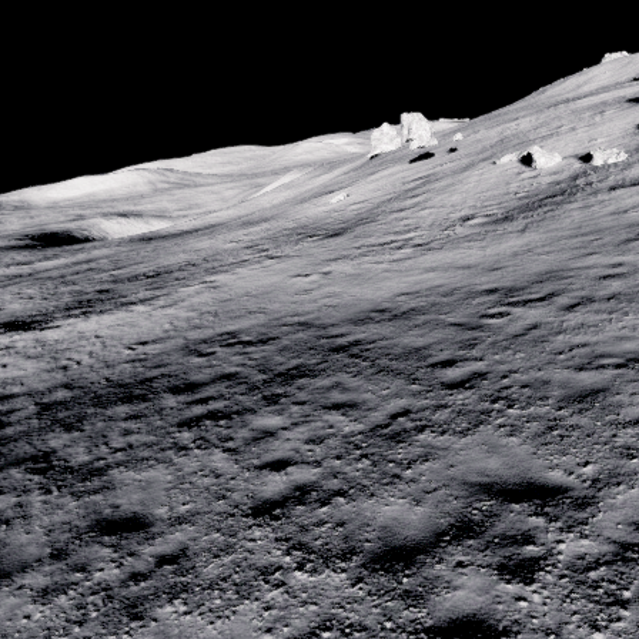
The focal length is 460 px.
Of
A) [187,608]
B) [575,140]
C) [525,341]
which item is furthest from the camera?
[575,140]

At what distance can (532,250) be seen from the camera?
15.6 meters

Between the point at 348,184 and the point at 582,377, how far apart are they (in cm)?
4867

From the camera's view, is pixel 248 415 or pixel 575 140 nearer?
pixel 248 415

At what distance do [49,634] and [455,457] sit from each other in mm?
5439

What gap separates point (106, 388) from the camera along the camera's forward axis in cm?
1413

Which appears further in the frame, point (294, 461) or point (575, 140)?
point (575, 140)

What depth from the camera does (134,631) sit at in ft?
18.3

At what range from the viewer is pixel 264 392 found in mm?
10958

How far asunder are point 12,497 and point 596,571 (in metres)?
9.68

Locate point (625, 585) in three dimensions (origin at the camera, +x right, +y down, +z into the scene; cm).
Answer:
(292, 251, 436)

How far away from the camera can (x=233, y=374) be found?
12.6 meters

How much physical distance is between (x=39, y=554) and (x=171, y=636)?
3.25 meters

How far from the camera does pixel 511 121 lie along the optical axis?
52.0 metres

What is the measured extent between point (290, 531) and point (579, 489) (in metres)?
3.71

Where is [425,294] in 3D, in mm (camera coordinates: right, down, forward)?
(3506, -855, 14637)

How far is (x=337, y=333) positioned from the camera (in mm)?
13514

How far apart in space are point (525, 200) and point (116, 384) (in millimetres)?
20911

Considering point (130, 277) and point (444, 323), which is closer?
point (444, 323)

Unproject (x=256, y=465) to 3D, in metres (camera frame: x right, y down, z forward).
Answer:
(-1.04, 2.43, 8.09)

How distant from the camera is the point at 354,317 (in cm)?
1448

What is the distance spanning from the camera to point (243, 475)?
791 centimetres

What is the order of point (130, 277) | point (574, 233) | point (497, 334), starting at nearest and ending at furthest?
point (497, 334)
point (574, 233)
point (130, 277)
